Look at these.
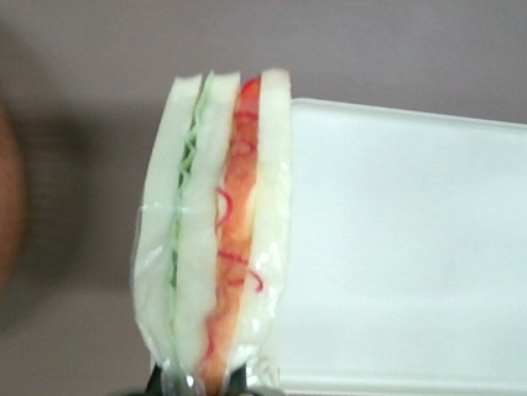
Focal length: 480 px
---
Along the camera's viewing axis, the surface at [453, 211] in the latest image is 0.430 meters out.
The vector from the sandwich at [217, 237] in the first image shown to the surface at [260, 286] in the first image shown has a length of 0.019 meters.
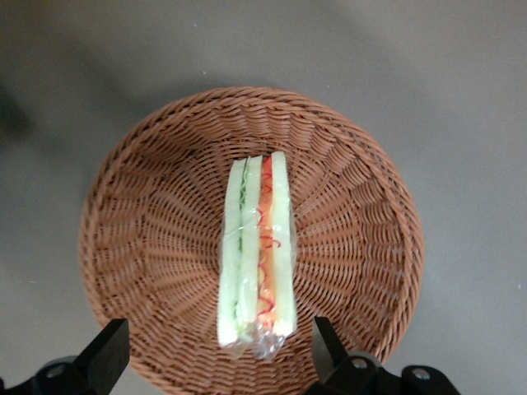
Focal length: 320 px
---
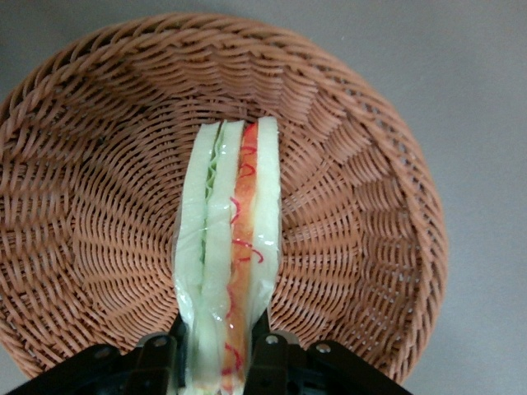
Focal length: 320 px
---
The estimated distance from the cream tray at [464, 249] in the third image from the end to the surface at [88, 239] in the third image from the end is 0.334 meters.
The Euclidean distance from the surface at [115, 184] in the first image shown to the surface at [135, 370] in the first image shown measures 0.172 meters.
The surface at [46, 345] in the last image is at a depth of 0.228 meters.
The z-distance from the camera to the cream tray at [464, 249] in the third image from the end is 0.439 meters.
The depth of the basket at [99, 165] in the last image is 0.221 meters.
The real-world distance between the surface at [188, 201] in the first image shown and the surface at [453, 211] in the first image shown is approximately 0.347 meters.
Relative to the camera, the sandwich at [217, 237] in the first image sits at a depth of 0.136 meters.
